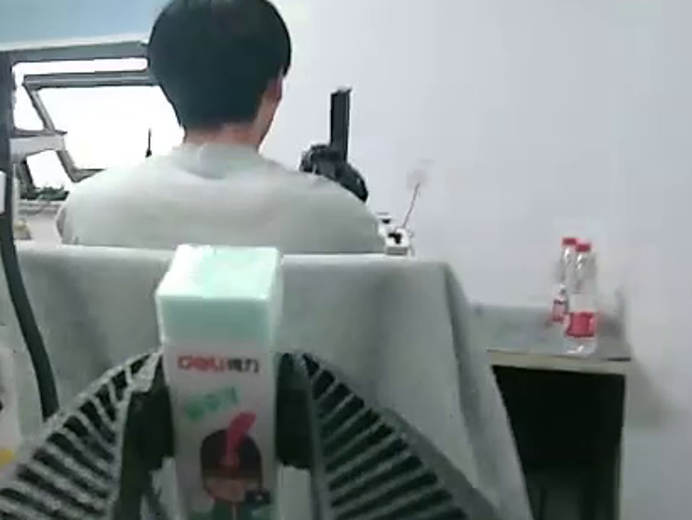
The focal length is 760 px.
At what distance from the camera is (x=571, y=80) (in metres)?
1.82

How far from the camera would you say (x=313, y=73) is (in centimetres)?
196.2

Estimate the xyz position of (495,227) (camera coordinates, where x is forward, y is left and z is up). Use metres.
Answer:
(1.891, -0.358, 0.080)

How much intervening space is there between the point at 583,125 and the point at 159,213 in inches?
49.55

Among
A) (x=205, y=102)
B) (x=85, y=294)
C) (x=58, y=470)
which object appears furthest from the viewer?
(x=205, y=102)

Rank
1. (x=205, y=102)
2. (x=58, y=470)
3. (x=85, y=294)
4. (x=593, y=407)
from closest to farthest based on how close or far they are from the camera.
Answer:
1. (x=58, y=470)
2. (x=85, y=294)
3. (x=205, y=102)
4. (x=593, y=407)

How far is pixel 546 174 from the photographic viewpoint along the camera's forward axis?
1848 millimetres

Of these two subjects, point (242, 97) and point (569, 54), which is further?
point (569, 54)

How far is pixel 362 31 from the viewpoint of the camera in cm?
192.8

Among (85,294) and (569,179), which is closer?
(85,294)

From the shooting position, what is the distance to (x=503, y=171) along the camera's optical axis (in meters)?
1.87

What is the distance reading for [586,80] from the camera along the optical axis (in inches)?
71.17

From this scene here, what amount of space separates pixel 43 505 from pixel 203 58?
840 millimetres

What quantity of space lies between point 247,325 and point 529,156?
71.47 inches

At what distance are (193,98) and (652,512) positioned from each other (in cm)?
127.5

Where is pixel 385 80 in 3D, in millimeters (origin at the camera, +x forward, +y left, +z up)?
(1925, -99, 451)

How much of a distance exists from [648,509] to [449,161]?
0.86m

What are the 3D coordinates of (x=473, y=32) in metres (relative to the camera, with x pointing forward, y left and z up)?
(1.870, -0.305, 0.548)

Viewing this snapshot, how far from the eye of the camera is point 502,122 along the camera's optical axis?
73.50 inches

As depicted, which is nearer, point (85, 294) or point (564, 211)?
point (85, 294)

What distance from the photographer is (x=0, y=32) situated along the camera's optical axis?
7.010 feet

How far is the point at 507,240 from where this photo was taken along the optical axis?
1887mm

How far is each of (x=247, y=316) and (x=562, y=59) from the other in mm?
1844
